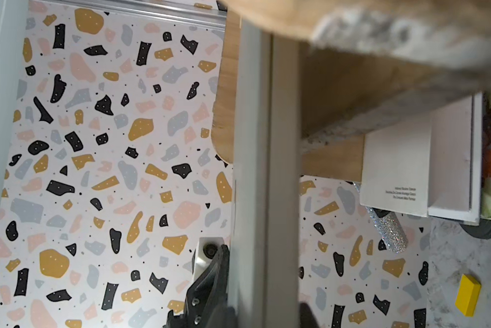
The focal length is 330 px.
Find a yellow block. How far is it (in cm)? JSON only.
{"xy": [467, 296], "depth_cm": 58.7}
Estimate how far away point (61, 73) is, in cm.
75.3
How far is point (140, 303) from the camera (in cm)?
72.8
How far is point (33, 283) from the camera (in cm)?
71.5
